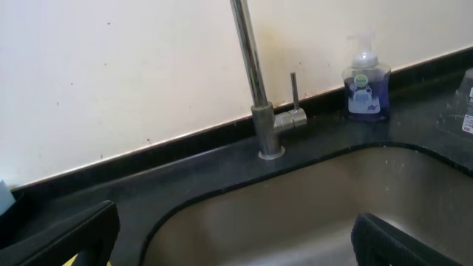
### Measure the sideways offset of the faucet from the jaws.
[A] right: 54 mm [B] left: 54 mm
[A]

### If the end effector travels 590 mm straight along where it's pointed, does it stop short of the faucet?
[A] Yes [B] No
[B]

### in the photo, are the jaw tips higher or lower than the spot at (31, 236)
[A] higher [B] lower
[A]

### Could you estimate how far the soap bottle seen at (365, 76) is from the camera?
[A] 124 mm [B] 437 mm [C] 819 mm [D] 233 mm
[B]

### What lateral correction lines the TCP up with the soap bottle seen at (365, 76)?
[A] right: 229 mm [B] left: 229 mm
[A]

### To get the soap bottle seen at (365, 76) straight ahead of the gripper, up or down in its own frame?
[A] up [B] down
[B]

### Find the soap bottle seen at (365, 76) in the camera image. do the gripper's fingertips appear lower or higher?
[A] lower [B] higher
[A]

